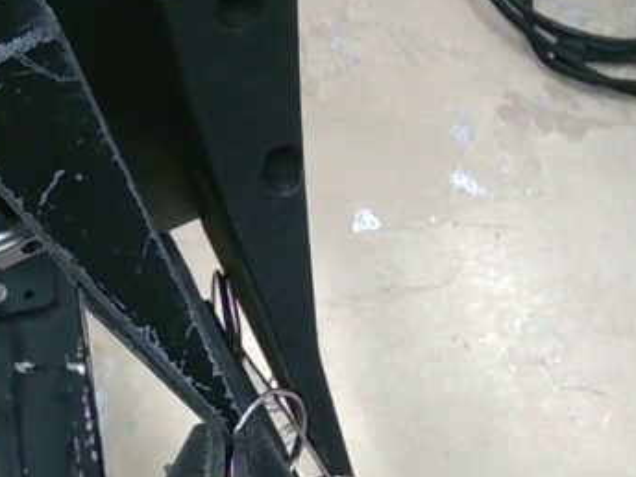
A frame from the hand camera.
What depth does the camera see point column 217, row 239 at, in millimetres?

About 155 mm.

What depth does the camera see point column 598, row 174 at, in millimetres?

About 528 mm.

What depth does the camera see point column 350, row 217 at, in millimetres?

About 507 mm.

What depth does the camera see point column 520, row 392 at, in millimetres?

About 460 mm.

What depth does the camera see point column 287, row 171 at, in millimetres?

About 142 mm.

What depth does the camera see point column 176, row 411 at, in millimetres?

About 447 mm.

